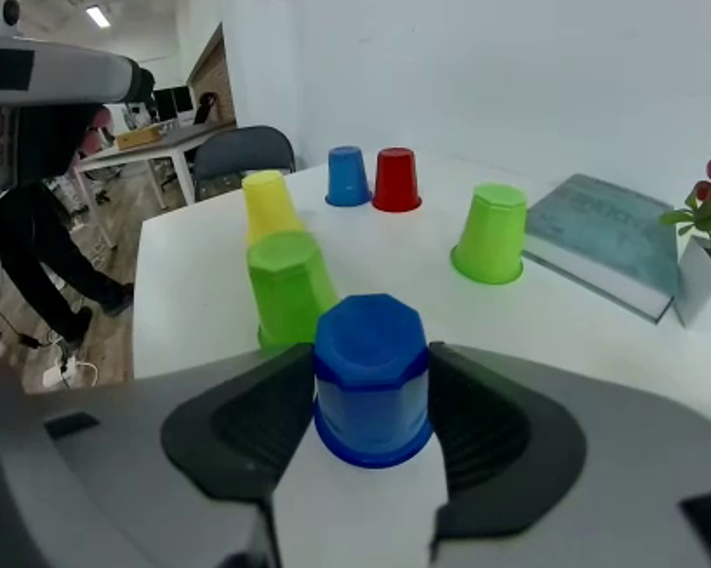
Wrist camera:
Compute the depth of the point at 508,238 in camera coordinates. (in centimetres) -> 20.1 centimetres
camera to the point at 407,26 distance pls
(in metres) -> 0.399 metres
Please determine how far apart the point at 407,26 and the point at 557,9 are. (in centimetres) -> 33.4 centimetres
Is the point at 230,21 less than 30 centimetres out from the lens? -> no
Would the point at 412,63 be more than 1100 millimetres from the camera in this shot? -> no
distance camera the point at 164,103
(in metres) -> 2.817 metres
